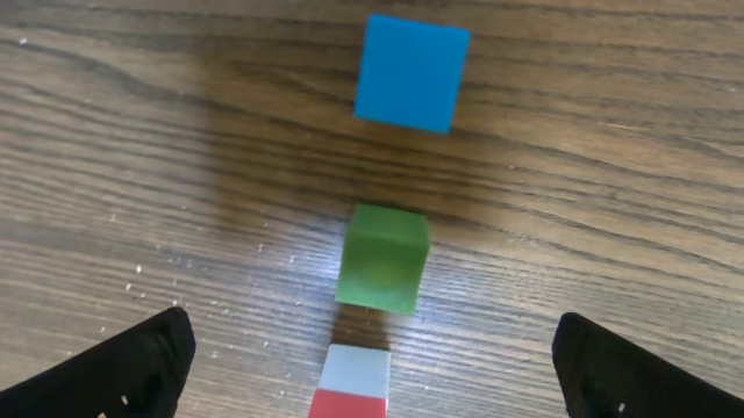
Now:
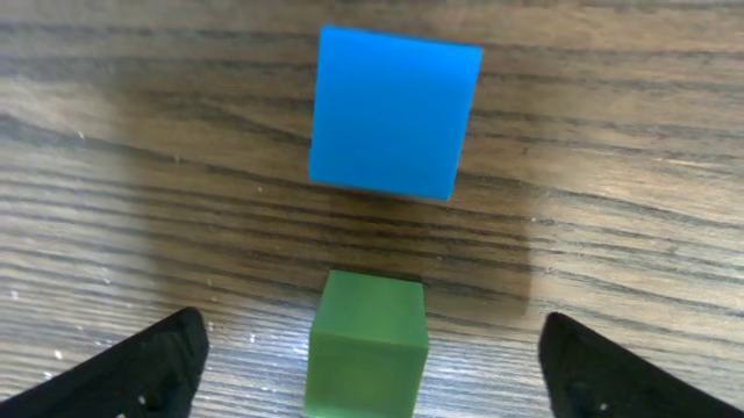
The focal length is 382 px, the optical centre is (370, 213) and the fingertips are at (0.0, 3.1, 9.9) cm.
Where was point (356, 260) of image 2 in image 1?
[376, 195]
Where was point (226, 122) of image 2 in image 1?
[288, 85]
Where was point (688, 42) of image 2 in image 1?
[618, 38]
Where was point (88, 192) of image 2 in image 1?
[180, 136]
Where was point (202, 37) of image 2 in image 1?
[278, 24]
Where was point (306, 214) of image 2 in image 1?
[341, 157]
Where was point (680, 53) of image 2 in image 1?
[613, 46]
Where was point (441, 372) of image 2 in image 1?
[437, 291]
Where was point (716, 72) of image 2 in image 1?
[639, 61]
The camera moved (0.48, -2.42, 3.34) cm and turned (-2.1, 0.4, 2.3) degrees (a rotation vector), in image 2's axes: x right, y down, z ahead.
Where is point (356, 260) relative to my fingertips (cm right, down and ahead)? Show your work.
Match in image 1: (376, 195)
Lens distortion: small
Corrected for the turn = (376, 195) rotated by (2.1, -0.4, -2.3) degrees = (372, 181)
Disparity in y = 181 - 260 = -79 px
Pixels from centre = 181 - 213 = -32 px
Depth = (focal length × move down - pixels from centre × move ahead) / disparity = (382 × (-2.42) - (-32) × 3.34) / (-79) = (-924.44 - (-106.88)) / (-79) = -817.56 / (-79) = 10.3 cm
Right of the camera = (x - centre x) × depth / focal length = (356 - 370) × 10.3 / 382 = -0.4 cm
Down from the camera = (y - centre y) × depth / focal length = (260 - 213) × 10.3 / 382 = 1.3 cm
From the fingertips = (right, down, depth) - fingertips = (-0.4, 1.3, 10.3) - (0.0, 3.1, 9.9) = (-0.4, -1.8, 0.4) cm
Between the fingers? maybe
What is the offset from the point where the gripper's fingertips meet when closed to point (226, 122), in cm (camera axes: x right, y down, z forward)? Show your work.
Match in image 1: (288, 85)
Lens distortion: small
Corrected for the turn = (288, 85) rotated by (2.1, -0.4, -2.3) degrees = (279, 73)
Disparity in x = 279 - 226 = 53 px
Pixels from centre = 279 - 370 = -91 px
Depth = (focal length × move right - pixels from centre × move ahead) / disparity = (382 × 0.48 - (-91) × 3.34) / 53 = (183.36 - (-303.94)) / 53 = 487.3 / 53 = 9.2 cm
Right of the camera = (x - centre x) × depth / focal length = (226 - 370) × 9.2 / 382 = -3.5 cm
Down from the camera = (y - centre y) × depth / focal length = (122 - 213) × 9.2 / 382 = -2.2 cm
From the fingertips = (right, down, depth) - fingertips = (-3.5, -2.2, 9.2) - (0.0, 3.1, 9.9) = (-3.5, -5.3, -0.7) cm
Between the fingers? no
